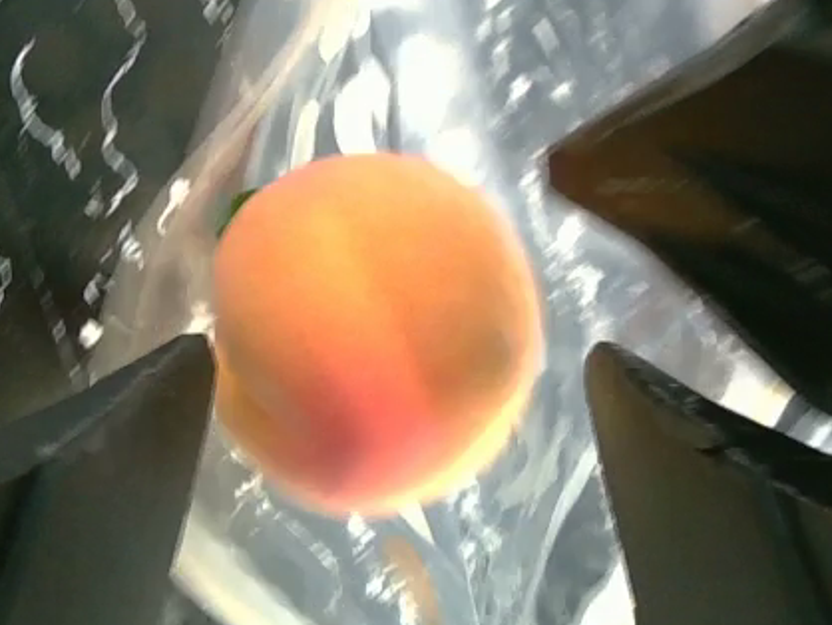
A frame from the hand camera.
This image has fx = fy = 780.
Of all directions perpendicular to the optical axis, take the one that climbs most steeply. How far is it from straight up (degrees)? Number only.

48

